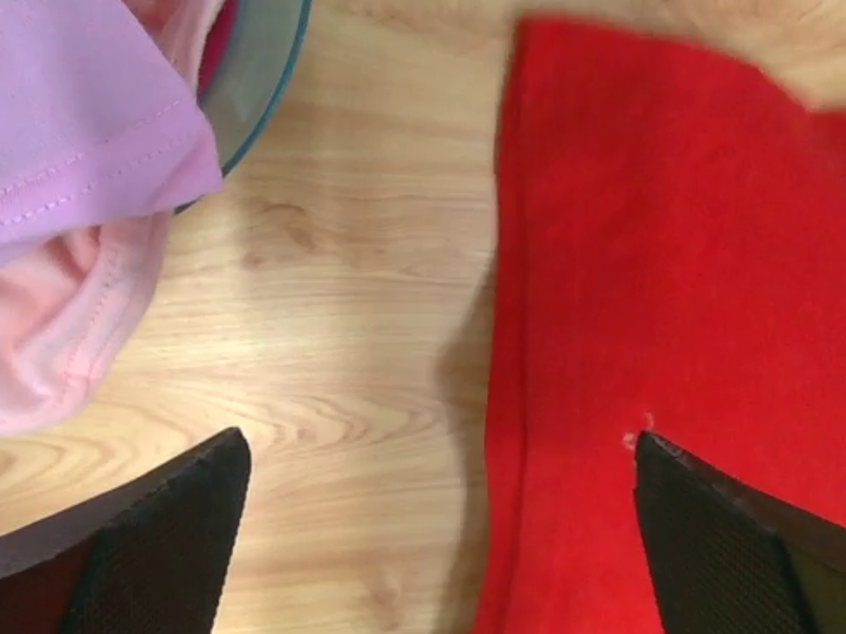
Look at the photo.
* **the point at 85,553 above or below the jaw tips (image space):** below
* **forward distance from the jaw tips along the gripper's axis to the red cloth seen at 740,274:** 12.7 cm
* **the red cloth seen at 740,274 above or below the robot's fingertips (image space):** above
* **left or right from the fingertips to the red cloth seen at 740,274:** right
